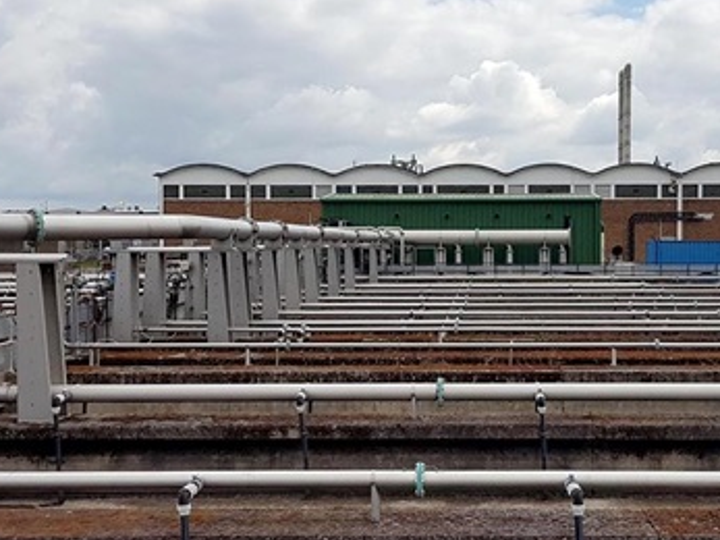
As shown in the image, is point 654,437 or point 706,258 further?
point 706,258

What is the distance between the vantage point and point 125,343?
1499 centimetres

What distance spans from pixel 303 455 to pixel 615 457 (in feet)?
8.72

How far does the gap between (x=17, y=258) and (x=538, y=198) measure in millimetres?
37157

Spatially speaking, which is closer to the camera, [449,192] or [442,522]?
[442,522]

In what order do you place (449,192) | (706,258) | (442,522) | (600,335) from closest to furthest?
1. (442,522)
2. (600,335)
3. (706,258)
4. (449,192)

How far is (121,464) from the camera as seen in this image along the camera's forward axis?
9.81 m

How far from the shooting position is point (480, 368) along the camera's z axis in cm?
1214

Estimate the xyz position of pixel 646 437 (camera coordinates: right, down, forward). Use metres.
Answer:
(2.46, 1.44, 9.32)

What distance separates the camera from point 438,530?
6.42 metres

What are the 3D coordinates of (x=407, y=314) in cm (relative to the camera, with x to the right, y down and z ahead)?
(86, 80, 1983)

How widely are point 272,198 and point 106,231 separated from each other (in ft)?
131

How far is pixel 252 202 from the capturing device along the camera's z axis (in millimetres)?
53926

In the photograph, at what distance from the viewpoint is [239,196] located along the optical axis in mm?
54072

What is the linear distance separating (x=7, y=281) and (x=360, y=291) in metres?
11.5

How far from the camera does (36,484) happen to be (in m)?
7.03

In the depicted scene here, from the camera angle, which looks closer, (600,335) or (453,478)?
(453,478)

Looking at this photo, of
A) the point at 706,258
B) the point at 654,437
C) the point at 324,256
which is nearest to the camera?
the point at 654,437

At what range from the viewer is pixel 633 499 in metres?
7.71

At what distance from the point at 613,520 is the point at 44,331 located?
5.28 m

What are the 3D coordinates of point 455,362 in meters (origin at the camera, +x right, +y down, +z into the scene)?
(1.15, 1.11, 13.25)

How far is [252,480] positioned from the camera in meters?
6.99

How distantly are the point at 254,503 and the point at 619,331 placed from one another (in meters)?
10.2
